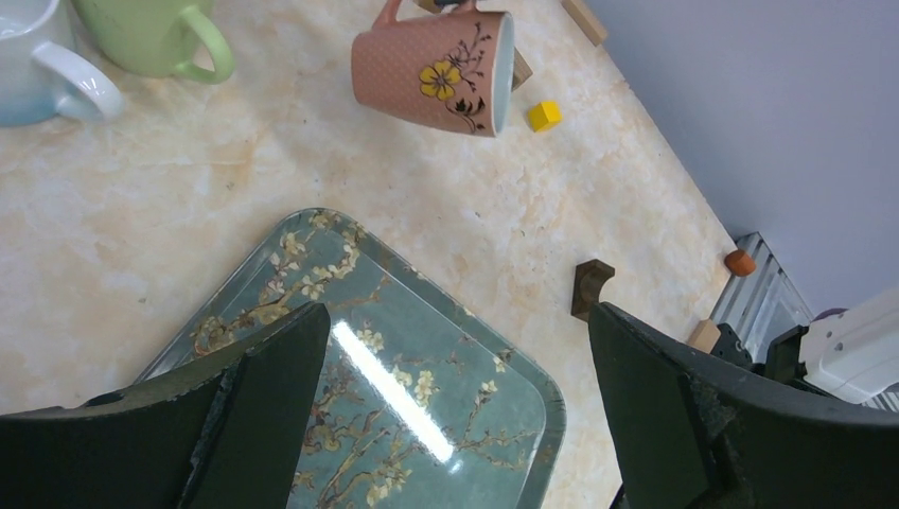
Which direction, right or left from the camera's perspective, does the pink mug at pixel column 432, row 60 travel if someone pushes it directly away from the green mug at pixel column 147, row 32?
right
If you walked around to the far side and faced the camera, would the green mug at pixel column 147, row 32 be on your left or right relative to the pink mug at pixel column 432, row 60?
right
